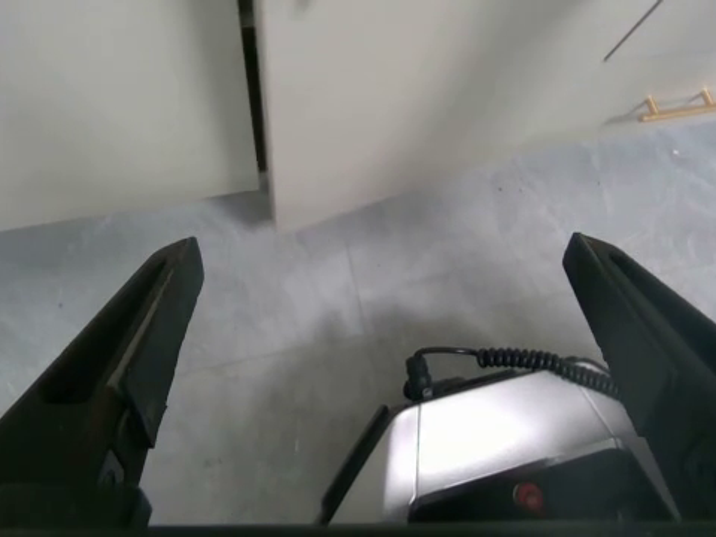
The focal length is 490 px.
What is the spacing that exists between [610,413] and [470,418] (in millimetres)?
162

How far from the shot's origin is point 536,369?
1.773 feet

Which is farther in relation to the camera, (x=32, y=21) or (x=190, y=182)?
(x=190, y=182)

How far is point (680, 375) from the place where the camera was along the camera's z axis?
0.093 metres

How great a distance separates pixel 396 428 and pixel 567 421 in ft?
0.625

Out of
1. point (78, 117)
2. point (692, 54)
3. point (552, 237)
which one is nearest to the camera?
point (78, 117)

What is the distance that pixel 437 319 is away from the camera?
0.799m

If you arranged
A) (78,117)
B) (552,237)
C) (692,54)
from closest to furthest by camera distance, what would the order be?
(78,117) → (692,54) → (552,237)

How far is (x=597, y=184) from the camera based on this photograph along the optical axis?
2.999 ft

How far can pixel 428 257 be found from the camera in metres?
0.823

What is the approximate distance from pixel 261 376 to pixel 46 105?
0.452 meters

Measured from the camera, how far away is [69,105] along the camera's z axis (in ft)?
1.445

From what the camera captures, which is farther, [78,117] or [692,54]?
[692,54]

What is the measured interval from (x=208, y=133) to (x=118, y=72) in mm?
136

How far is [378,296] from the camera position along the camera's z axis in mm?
793

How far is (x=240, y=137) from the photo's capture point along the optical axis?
0.577 m

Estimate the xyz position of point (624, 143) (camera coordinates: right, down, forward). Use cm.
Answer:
(51.0, -23.9, 94.1)

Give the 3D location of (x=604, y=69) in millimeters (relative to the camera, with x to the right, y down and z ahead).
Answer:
(309, -250, 615)

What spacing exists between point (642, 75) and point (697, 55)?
6.8 cm

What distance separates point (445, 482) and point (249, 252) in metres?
0.454

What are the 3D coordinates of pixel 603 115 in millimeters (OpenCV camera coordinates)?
(378, -236, 757)

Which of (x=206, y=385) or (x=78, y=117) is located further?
(x=206, y=385)

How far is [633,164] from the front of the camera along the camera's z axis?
938mm
